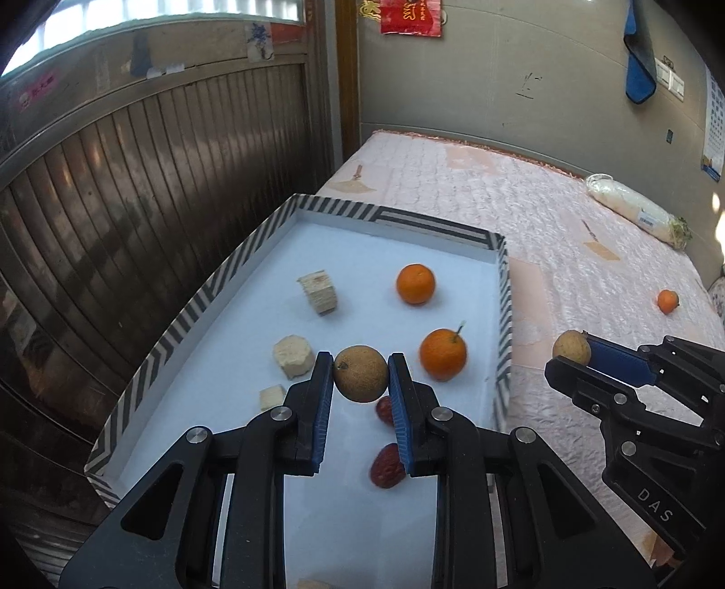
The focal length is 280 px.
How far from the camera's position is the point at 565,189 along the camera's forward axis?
1.386 ft

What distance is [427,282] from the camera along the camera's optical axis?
0.210m

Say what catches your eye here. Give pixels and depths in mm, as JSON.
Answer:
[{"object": "striped tray", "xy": [399, 222], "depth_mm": 267}, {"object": "brown longan", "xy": [361, 379], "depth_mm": 107}, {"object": "pink quilt", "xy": [566, 254], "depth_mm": 278}]

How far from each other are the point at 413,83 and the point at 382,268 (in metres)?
0.664

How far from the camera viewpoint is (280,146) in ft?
1.561

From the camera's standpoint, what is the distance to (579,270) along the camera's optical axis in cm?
25.8

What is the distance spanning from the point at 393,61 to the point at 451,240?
654 mm

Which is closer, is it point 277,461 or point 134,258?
point 277,461

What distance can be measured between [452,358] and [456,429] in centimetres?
9.5

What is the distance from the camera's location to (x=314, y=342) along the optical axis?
0.202 meters

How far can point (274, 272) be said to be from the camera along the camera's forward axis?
0.826 feet

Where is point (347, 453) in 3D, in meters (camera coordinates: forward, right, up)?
(0.147, -0.007, -0.094)

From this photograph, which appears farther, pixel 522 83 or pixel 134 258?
pixel 522 83

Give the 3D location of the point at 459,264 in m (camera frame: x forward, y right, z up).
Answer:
(0.257, 0.098, 0.030)

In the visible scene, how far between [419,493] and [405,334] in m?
0.115

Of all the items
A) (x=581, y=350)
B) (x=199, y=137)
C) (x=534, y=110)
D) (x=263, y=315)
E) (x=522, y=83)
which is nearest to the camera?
(x=581, y=350)

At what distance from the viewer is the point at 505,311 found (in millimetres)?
184

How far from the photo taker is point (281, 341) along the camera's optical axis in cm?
18.4
